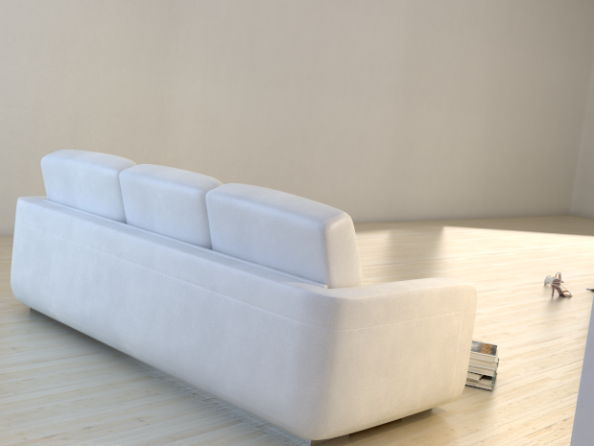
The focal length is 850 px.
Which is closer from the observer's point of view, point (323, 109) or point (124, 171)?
point (124, 171)

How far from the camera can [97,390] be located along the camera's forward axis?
3.31 metres

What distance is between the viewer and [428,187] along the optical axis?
10.2 meters

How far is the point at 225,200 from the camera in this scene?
3.26 m

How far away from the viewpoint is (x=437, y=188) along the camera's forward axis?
10.3 meters

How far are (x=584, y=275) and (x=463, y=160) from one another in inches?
131

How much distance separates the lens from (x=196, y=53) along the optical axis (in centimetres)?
713

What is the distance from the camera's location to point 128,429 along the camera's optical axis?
2.99 m

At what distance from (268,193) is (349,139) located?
5.76 m

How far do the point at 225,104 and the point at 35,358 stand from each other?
4259mm

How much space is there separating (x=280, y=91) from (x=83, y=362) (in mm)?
4801

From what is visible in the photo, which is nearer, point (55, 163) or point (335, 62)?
point (55, 163)

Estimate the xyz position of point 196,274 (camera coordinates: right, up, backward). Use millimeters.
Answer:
(-389, -200, -3278)

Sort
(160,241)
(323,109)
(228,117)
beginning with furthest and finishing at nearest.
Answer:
(323,109)
(228,117)
(160,241)

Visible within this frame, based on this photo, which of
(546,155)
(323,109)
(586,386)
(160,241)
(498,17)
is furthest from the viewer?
(546,155)

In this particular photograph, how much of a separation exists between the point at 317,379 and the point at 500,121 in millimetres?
8805

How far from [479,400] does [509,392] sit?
0.78ft

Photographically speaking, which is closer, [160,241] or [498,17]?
[160,241]

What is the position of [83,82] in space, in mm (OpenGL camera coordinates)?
(-1629, 1066, -6357)

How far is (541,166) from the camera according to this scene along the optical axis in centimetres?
1221

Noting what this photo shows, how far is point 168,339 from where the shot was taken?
340 centimetres

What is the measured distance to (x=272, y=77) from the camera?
25.8ft

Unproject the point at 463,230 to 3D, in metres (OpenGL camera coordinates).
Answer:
(1.86, -0.08, -9.68)
